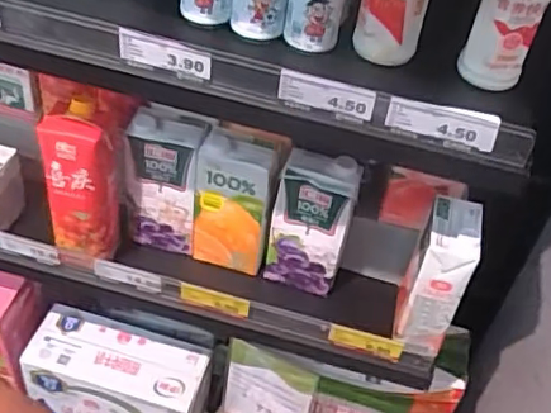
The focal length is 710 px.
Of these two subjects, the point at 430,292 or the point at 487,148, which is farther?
the point at 430,292

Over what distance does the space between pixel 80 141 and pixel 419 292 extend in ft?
1.378

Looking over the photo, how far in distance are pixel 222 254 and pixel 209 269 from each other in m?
0.046

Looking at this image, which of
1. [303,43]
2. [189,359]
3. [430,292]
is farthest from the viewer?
[189,359]

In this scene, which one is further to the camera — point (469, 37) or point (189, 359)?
point (189, 359)

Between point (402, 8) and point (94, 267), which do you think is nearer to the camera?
point (402, 8)

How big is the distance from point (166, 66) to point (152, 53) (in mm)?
17

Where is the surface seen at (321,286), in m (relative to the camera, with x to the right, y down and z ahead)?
(0.061, 0.107, 0.938)

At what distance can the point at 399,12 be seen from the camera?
2.271 feet

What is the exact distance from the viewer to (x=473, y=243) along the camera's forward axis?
2.523 ft

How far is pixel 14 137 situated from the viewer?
97.6 cm

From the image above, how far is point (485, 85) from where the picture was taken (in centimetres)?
73.3

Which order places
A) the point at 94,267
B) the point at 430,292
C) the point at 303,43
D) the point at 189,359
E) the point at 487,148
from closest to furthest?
1. the point at 487,148
2. the point at 303,43
3. the point at 430,292
4. the point at 94,267
5. the point at 189,359

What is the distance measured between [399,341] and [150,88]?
0.436 metres

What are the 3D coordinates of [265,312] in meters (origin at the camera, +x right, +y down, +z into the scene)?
(-0.013, 0.135, 0.905)

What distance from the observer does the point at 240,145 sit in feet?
2.773

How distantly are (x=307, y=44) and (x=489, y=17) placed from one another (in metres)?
0.181

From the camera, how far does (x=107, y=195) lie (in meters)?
0.875

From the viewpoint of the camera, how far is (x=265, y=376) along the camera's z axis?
107.0cm

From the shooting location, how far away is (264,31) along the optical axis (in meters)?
0.727

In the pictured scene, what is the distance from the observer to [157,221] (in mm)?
935

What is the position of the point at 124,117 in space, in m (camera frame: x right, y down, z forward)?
(-0.191, -0.113, 0.907)

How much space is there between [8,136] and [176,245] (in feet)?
0.896
